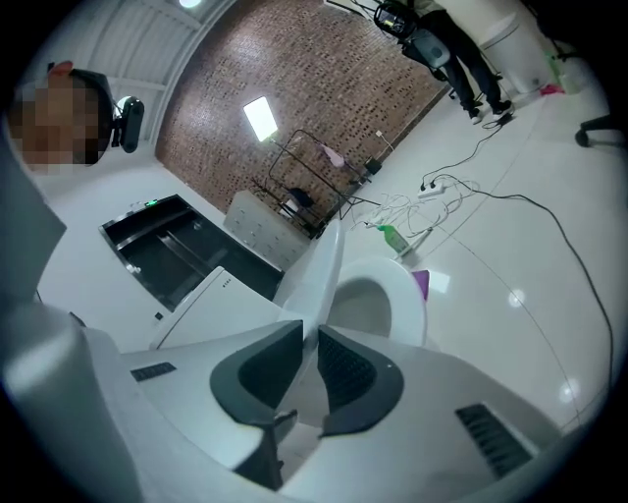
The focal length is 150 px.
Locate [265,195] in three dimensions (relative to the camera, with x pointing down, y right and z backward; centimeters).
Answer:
(-116.7, -93.7, -302.1)

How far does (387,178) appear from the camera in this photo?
168.3 cm

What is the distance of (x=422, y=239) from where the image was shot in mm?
687

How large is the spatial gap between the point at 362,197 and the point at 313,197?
1.122m

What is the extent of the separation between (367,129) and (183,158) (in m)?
4.296

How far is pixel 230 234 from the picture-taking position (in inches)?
122.94

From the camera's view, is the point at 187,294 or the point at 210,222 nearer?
the point at 187,294

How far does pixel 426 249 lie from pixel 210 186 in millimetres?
4163

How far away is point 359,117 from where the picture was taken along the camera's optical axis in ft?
6.589

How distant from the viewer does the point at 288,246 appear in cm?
307.6

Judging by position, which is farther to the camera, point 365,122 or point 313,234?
point 313,234

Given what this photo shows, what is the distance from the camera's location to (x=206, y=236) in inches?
113.17

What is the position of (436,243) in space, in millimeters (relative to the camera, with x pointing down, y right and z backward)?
(-29, 621, -591)

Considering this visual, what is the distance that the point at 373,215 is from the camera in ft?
4.591

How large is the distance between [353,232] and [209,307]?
1.476 metres

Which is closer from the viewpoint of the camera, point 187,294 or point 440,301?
point 440,301

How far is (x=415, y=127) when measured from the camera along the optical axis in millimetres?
1832
